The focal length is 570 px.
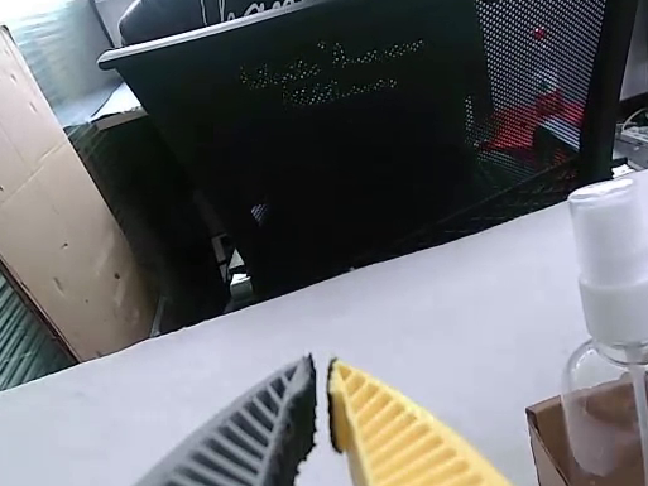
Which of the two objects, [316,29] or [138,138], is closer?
[316,29]

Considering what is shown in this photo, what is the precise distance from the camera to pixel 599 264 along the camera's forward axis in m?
0.153

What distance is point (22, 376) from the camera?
0.873m

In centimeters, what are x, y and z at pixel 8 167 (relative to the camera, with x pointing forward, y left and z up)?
(92.2, 49.1, 11.7)

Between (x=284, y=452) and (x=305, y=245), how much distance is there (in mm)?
532

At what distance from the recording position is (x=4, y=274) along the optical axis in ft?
2.762

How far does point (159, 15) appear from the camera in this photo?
0.746 metres

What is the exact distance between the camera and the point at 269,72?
0.495 meters

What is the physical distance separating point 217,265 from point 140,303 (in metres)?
0.450

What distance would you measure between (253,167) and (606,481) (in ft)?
1.446

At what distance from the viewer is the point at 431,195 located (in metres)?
0.612

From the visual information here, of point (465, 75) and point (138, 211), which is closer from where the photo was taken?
point (465, 75)

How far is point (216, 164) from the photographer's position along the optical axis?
1.817 ft

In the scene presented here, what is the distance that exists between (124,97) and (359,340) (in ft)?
4.011

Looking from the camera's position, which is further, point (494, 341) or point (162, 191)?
point (162, 191)

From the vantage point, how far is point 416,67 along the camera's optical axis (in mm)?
512

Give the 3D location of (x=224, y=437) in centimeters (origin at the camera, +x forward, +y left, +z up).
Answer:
(10.2, 1.8, -3.5)

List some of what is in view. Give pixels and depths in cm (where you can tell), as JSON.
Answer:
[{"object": "capped bottle", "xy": [618, 379], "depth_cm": 16.2}, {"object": "black mesh chair", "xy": [365, 102]}, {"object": "cardboard sheet", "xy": [38, 202], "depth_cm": 96.7}]
